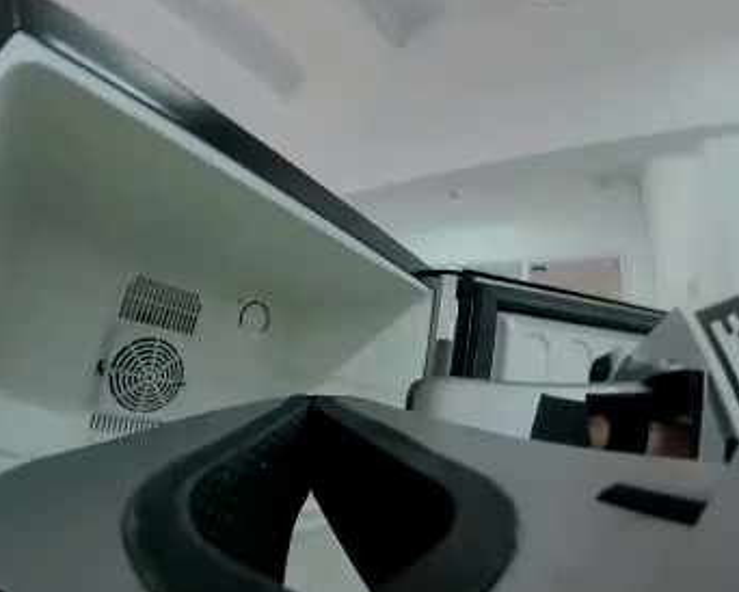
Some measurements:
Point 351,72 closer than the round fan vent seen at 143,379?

nope

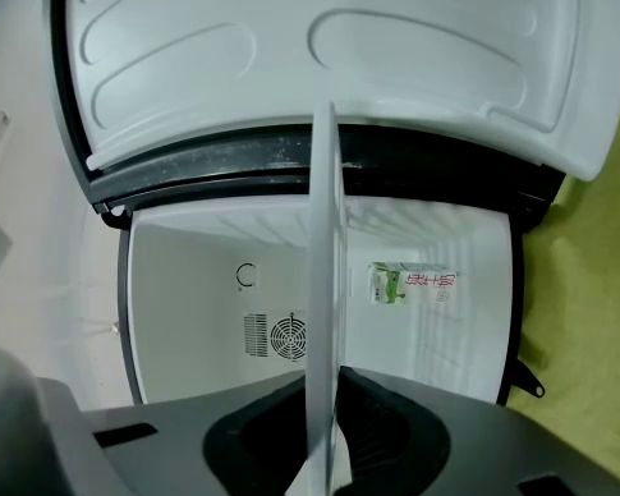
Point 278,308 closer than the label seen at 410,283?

nope

